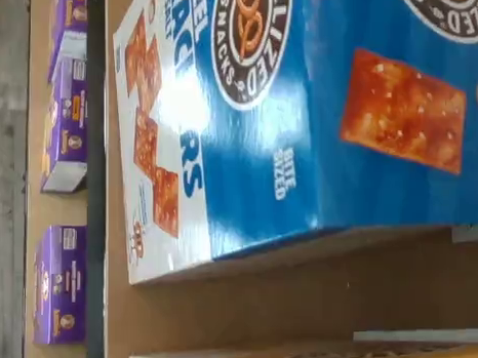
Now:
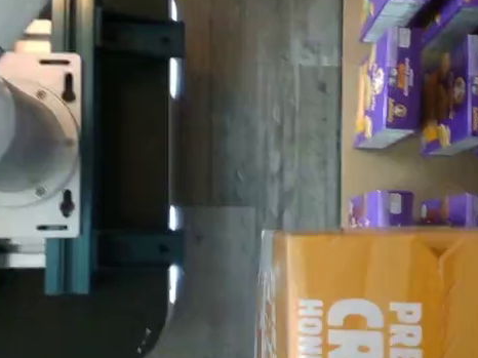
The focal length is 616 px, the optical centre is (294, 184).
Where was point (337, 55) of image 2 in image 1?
[25, 99]
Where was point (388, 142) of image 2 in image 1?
[73, 181]
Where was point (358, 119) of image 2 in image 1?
[43, 156]
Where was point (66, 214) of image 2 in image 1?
out of view
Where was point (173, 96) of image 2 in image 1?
out of view
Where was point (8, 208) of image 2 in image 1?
out of view
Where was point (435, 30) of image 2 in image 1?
hidden
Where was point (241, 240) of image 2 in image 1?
out of view
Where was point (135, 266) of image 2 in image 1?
out of view
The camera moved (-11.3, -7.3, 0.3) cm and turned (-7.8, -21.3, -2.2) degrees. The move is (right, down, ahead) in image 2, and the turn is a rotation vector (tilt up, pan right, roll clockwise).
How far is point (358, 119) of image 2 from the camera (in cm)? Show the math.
In image 1: (43, 156)
Lens distortion: small
Corrected for the turn = (43, 156) rotated by (7.8, 21.3, 2.2) degrees = (286, 70)
Parallax in x = 286 - 358 = -72 px
Pixels from centre = 286 - 294 = -8 px
Depth = (focal length * move right - pixels from centre * move ahead) / parallax = (616 * (-11.3) - (-8) * 0.3) / (-72) = (-6960.8 - (-2.4)) / (-72) = -6958.4 / (-72) = 96.6 cm
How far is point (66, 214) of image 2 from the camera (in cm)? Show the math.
In image 1: out of view, so can't triangulate
Depth by eye ~ 63.8 cm
